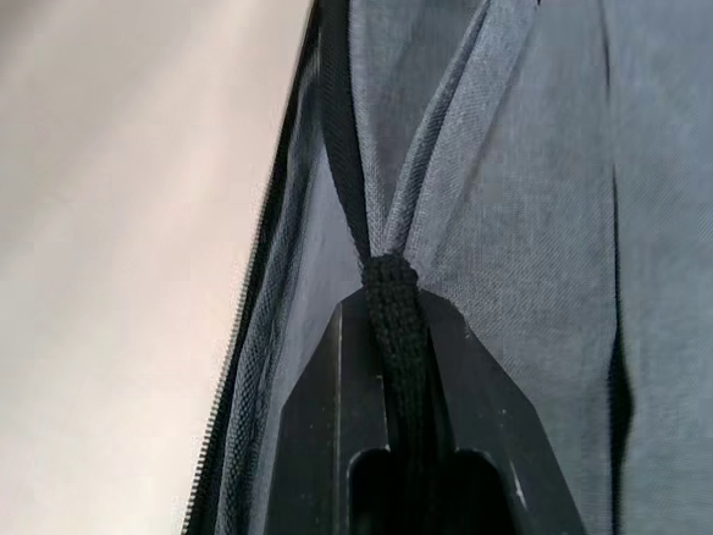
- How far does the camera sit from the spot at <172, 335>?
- 12.7 cm.
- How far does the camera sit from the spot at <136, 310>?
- 13.0 cm.
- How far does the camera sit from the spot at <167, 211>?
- 14.1 cm.
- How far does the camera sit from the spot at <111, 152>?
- 14.8 cm.
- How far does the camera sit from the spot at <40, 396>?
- 12.1 cm.
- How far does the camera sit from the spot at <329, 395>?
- 6.5 cm.
